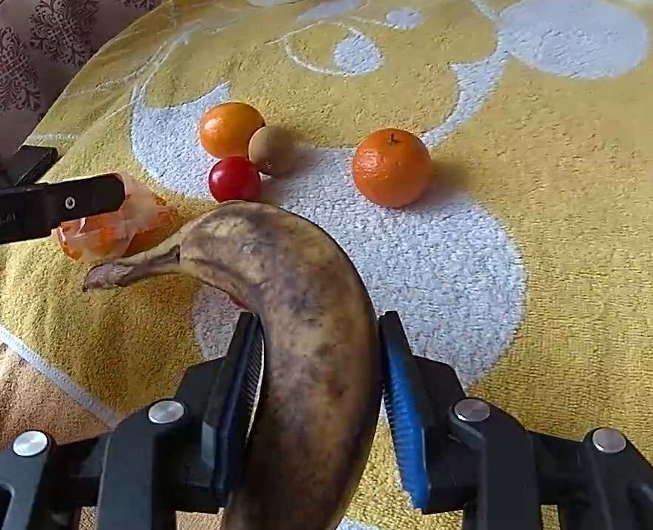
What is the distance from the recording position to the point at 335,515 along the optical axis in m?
0.09

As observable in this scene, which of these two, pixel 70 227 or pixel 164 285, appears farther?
pixel 164 285

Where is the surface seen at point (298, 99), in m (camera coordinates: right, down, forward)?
(-0.020, -0.120, 0.317)

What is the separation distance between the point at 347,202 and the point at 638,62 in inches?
9.62

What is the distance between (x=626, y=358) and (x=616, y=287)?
0.03 metres

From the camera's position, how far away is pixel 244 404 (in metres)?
0.09

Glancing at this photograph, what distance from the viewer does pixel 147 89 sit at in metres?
0.38

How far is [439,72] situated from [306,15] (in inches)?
7.43

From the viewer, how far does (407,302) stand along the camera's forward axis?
19.6 cm

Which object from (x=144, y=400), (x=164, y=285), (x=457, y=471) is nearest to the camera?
(x=457, y=471)

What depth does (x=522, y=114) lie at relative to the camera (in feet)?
0.82

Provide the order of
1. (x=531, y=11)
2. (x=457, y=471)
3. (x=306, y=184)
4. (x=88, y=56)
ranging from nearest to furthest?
1. (x=457, y=471)
2. (x=306, y=184)
3. (x=531, y=11)
4. (x=88, y=56)

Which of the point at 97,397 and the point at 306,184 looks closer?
the point at 97,397

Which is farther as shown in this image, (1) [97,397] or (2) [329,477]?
(1) [97,397]

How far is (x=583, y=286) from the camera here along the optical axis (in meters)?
0.17

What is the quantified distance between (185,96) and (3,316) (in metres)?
0.24

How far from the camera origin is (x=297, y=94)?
320 millimetres

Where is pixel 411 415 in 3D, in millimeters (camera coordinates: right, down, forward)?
(16, 28, 80)

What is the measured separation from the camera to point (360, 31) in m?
0.35

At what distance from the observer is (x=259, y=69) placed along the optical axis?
0.36 metres

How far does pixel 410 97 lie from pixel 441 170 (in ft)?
0.25

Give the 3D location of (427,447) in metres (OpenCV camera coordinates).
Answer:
(0.017, 0.032, 0.073)
